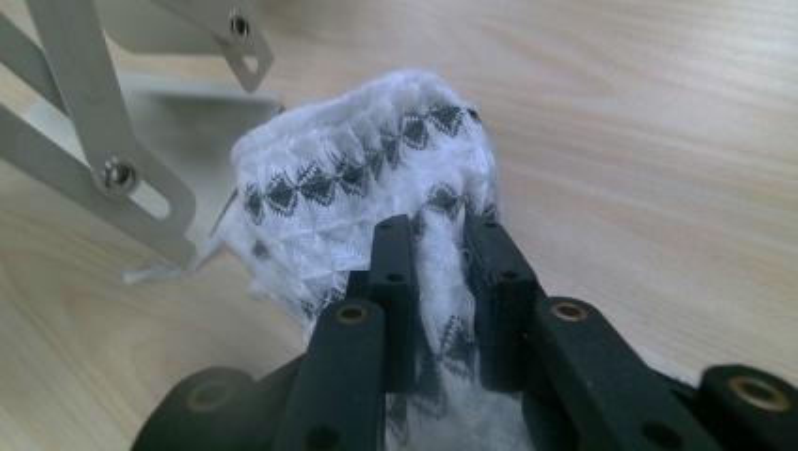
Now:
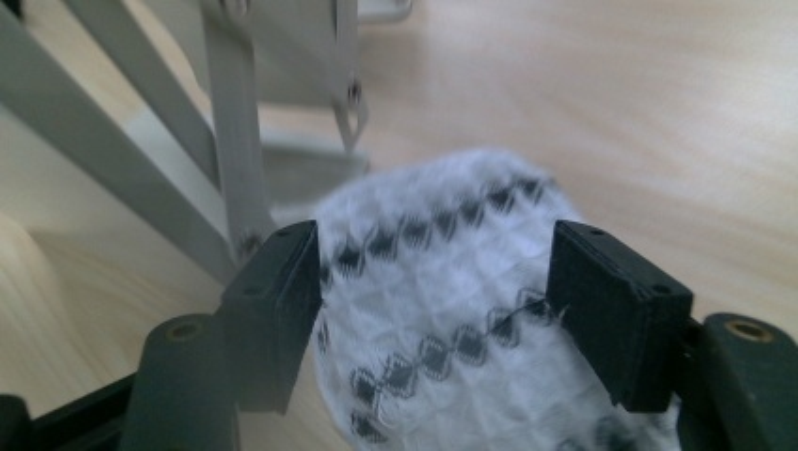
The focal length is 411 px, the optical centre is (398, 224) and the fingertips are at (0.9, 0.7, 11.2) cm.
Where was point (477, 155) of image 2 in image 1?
[397, 81]
